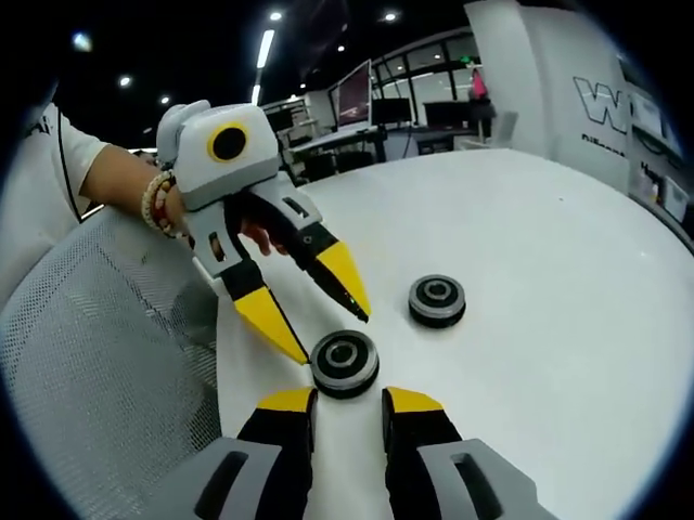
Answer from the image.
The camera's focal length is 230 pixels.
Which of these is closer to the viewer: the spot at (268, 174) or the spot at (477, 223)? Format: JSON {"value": "spot at (268, 174)"}
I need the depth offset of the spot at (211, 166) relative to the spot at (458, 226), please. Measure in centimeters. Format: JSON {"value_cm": -14.9}
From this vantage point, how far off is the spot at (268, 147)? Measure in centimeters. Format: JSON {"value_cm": 13.3}
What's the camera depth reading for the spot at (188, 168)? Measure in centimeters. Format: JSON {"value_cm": 10.4}
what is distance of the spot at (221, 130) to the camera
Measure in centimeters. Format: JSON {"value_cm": 10.4}
